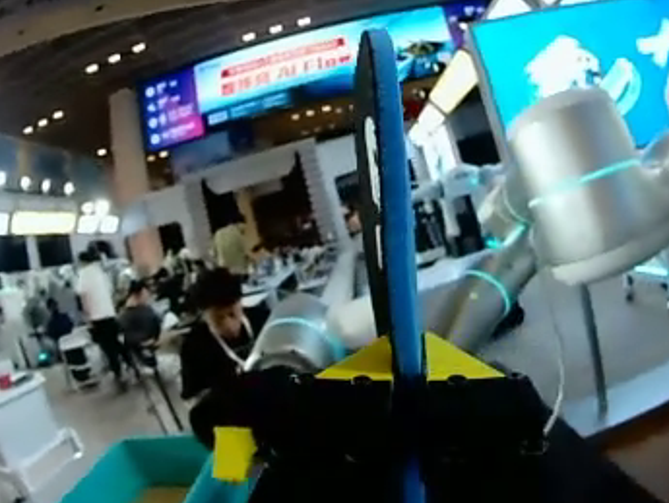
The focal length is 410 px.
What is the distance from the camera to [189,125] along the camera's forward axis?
6.33 m

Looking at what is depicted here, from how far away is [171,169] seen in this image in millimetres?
6443

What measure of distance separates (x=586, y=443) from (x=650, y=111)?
1.37m

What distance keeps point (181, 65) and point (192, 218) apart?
2.58m

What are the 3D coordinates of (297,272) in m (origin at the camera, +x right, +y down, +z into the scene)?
(-0.471, 0.277, 5.226)

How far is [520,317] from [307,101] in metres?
4.65

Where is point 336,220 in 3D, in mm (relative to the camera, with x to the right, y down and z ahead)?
(30, -480, 6398)

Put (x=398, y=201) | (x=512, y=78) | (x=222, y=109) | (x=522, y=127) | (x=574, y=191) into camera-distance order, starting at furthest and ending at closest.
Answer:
(x=222, y=109) → (x=512, y=78) → (x=522, y=127) → (x=574, y=191) → (x=398, y=201)

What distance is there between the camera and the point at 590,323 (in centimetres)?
144.5

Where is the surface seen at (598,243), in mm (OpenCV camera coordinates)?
(224, 1, 302)

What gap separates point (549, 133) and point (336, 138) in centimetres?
615.7

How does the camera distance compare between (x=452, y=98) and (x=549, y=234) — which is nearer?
(x=549, y=234)

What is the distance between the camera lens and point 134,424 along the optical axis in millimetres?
2971

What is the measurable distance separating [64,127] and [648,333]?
8.45 m

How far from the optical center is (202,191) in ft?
20.96

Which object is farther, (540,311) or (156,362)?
(540,311)

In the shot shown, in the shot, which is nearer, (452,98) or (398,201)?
(398,201)

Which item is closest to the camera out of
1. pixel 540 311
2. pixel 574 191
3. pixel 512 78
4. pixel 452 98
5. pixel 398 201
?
pixel 398 201

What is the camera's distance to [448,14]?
18.033 ft

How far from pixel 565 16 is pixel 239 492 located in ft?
6.08

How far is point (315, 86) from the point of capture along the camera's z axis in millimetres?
6068

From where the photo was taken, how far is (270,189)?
641.4 cm

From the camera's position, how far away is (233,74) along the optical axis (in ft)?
20.03
